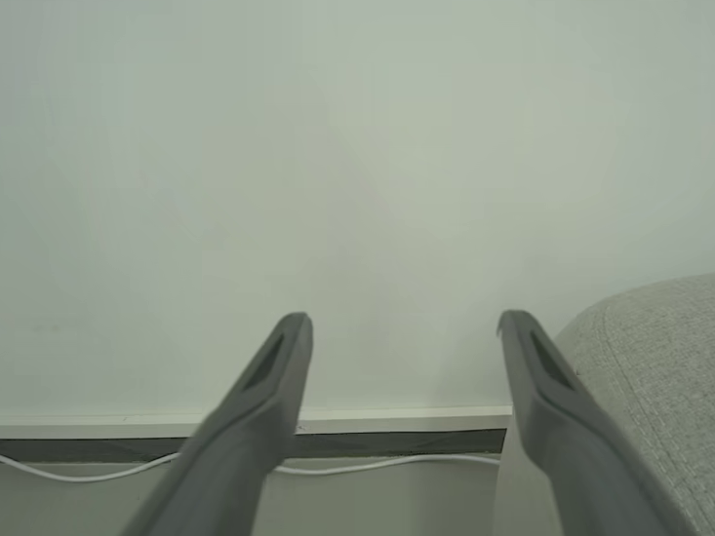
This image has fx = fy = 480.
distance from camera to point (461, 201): 40 centimeters
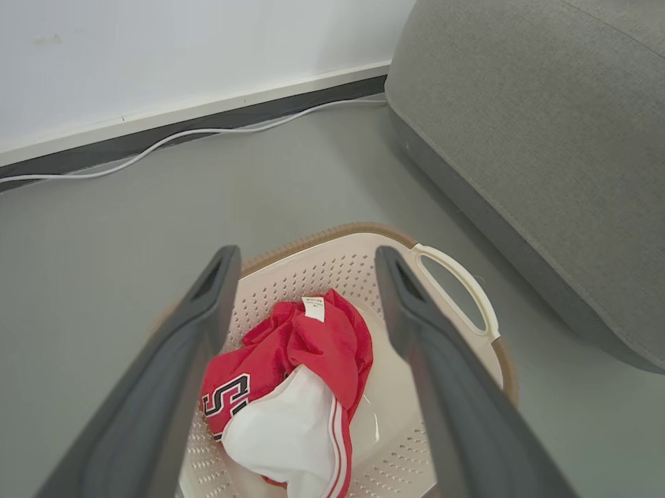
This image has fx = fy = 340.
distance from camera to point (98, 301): 38 centimeters
